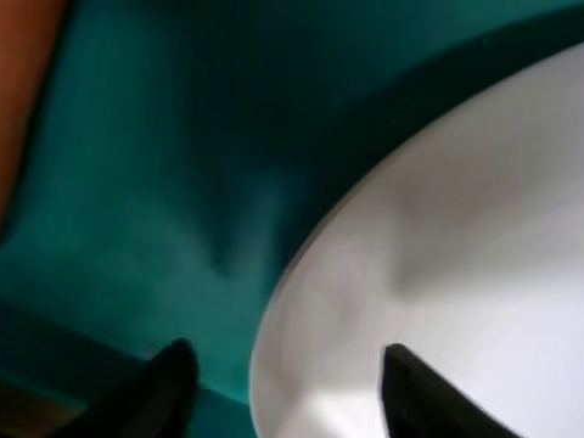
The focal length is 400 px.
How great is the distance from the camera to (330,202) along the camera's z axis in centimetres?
9.9

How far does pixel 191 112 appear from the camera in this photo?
3.52 inches

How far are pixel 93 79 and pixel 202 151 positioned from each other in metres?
0.028

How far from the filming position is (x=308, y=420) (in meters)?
0.128

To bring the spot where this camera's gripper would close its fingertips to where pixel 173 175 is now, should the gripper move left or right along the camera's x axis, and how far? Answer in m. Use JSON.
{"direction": "left", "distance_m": 0.028}

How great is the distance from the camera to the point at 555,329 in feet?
0.365

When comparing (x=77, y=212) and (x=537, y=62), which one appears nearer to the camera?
(x=537, y=62)

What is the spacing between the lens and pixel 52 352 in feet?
0.391

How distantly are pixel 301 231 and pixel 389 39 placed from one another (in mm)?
49

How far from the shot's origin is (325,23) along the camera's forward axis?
0.080 meters

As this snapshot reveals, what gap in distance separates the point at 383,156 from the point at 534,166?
33 millimetres

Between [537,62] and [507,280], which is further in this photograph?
[507,280]

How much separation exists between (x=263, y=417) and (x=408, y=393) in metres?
0.062

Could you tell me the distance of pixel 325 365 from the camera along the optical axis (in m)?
0.117

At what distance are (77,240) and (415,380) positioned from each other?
9.1cm

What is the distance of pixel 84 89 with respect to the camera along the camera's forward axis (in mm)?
87

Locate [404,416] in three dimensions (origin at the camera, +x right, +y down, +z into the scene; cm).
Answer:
(2.3, 4.0, 7.9)

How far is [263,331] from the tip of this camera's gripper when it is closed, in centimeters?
1.6

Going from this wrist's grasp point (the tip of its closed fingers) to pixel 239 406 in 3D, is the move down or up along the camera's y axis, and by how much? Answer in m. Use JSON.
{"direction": "down", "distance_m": 0.031}

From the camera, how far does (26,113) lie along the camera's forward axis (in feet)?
0.268

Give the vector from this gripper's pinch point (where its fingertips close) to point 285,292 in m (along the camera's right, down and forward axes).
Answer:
(0.000, -0.014, 0.010)

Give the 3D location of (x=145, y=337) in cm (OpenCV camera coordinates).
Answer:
(-4.6, 3.7, 12.3)

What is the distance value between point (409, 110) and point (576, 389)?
4.16 inches

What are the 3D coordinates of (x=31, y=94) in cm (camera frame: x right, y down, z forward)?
(-5.3, -2.5, 7.9)
